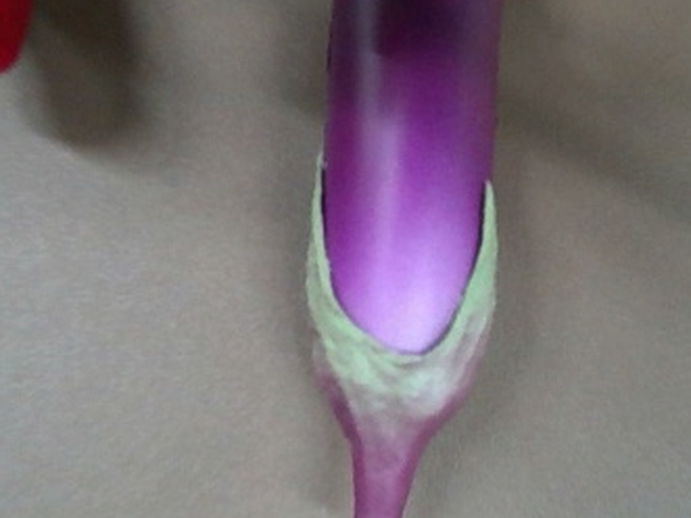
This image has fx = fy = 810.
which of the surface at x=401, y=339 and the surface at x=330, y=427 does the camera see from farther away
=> the surface at x=330, y=427
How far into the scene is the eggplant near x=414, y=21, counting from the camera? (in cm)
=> approximately 14.2 centimetres
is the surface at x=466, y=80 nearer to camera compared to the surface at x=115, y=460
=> yes
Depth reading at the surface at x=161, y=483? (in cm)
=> approximately 17.1 centimetres
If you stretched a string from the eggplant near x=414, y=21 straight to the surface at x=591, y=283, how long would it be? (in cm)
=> approximately 7.2 centimetres
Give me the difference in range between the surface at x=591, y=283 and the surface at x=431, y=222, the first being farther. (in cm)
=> approximately 3.7 centimetres
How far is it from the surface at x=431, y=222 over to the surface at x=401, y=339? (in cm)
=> approximately 2.1 centimetres
